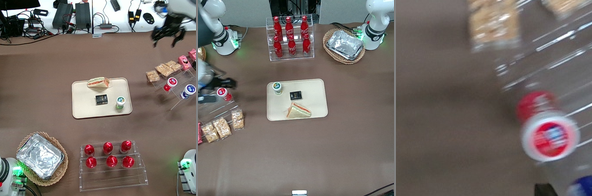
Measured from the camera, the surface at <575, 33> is 50.3 centimetres away.
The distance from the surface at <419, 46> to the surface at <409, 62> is 3.1 centimetres.
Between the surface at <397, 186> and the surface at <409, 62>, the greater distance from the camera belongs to the surface at <397, 186>.
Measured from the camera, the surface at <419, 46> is 49.7 centimetres away.
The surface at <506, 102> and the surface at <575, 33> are 14.8 centimetres apart.
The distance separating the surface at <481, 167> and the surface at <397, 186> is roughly 15.4 centimetres.
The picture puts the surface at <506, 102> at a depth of 53.9 centimetres.
